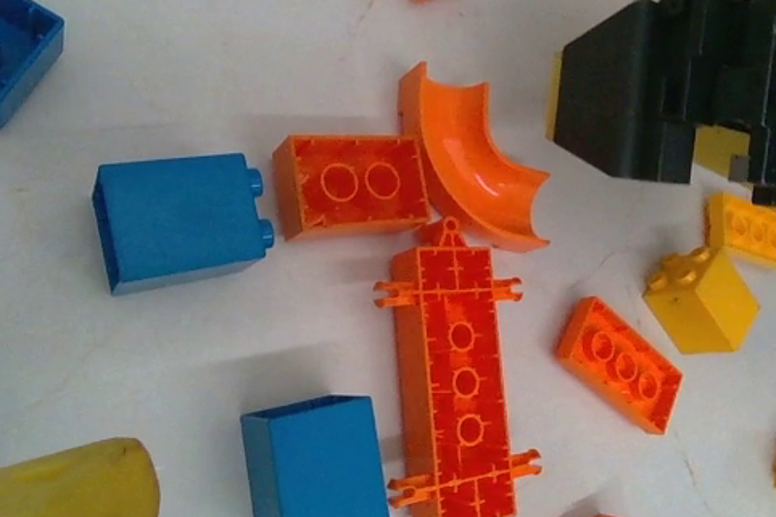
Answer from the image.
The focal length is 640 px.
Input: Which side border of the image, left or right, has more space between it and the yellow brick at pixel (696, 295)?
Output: left
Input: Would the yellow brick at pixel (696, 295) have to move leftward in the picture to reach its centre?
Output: yes
